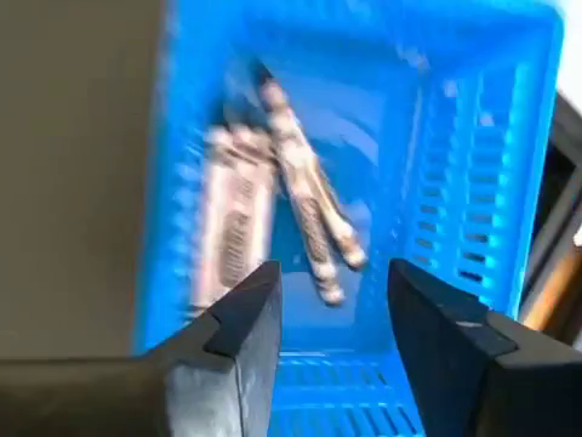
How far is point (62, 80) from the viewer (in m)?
0.135

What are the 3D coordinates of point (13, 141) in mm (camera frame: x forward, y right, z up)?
(134, -94, 26)

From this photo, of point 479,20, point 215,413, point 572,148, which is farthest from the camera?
point 572,148

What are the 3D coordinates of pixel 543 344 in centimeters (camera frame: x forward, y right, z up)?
(6.2, 4.1, -2.0)

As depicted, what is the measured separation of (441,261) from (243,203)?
7.8 cm

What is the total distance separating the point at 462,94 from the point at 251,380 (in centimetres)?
13.1

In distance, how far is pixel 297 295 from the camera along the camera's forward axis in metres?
0.163

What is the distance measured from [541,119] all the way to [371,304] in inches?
3.76

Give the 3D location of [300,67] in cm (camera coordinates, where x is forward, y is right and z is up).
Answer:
(15.0, 0.4, 5.8)

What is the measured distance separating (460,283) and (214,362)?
0.111m

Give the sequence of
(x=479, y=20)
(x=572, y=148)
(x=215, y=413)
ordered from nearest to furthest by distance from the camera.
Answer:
(x=215, y=413)
(x=479, y=20)
(x=572, y=148)

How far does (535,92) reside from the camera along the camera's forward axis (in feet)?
0.403

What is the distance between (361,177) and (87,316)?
0.119 metres

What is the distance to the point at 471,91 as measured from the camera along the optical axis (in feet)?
0.474

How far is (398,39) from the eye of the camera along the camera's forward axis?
0.460ft

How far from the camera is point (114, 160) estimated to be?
0.143m

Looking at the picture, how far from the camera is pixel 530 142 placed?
123 millimetres

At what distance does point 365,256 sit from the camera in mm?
166

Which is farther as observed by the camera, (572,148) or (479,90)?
(572,148)

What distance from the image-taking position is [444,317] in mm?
72

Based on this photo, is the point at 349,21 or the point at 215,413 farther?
the point at 349,21

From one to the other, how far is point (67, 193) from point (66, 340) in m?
0.054
